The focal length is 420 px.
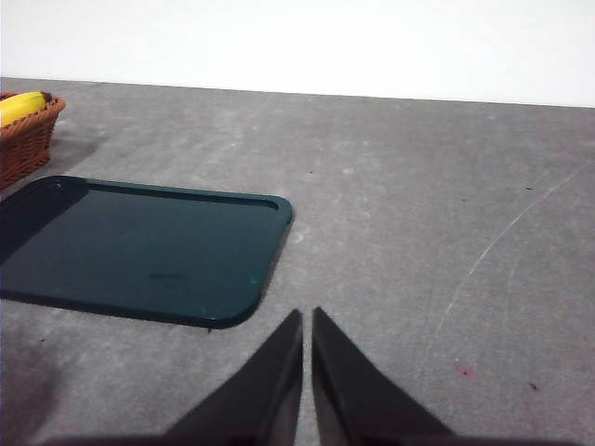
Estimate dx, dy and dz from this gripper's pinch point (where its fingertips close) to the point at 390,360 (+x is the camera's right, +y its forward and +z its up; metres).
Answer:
(0.051, 0.129, -0.054)

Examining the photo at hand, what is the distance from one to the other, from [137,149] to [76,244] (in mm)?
201

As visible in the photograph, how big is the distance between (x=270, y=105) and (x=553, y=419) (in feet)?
1.817

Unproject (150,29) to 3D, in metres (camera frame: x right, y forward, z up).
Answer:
(-0.257, 0.699, 0.320)

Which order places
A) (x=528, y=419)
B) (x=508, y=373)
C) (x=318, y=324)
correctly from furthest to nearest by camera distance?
(x=508, y=373)
(x=528, y=419)
(x=318, y=324)

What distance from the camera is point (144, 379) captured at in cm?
24.2

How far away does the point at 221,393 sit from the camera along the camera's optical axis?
0.258 ft

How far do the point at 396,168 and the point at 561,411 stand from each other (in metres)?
0.297

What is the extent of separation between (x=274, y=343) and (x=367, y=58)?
0.641 metres

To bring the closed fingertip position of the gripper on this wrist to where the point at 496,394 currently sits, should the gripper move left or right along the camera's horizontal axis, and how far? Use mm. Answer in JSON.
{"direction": "right", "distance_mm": 105}

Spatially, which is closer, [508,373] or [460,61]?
[508,373]

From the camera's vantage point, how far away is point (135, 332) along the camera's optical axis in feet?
0.889

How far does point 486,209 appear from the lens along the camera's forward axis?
1.304 ft

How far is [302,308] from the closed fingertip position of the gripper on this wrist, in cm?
16.8

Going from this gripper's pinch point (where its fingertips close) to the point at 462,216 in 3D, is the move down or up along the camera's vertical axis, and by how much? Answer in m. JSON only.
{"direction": "up", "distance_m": 0.035}

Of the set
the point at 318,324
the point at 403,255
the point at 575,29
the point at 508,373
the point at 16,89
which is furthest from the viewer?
the point at 16,89

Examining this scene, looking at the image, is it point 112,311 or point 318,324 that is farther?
point 112,311

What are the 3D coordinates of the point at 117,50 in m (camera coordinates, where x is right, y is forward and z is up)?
(-0.324, 0.728, 0.296)

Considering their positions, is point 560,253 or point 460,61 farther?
point 460,61

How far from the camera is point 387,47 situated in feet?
2.127

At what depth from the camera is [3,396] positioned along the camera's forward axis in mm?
231

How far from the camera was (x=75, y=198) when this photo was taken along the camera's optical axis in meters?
0.407

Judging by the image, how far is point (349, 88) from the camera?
692 mm

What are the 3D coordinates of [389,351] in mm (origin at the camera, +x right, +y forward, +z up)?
(52, 258, -80)

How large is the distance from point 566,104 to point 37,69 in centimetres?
91.0

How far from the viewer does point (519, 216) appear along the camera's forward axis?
38.8 cm

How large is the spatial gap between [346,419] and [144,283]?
26.2cm
